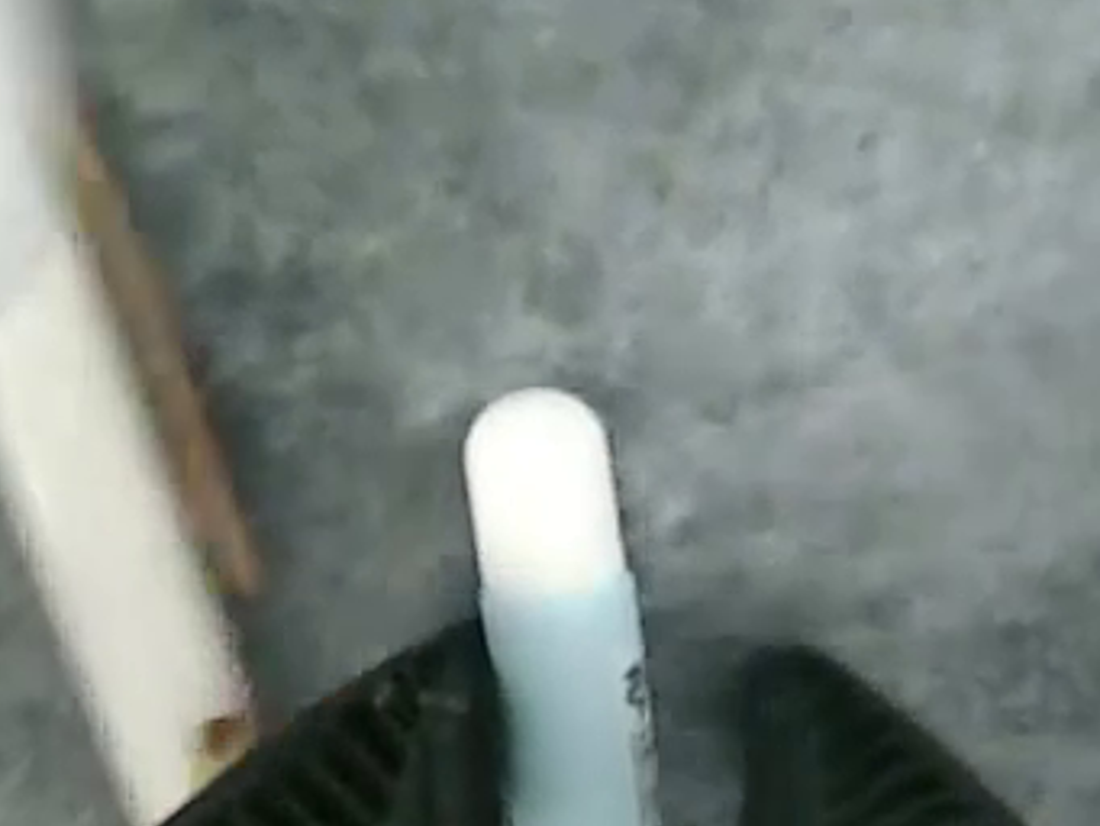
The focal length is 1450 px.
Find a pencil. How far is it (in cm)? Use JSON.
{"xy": [162, 408], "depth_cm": 11.2}
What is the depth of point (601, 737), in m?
0.118
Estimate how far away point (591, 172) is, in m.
0.110
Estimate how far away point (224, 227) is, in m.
0.112
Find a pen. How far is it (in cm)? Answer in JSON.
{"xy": [566, 634], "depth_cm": 11.6}
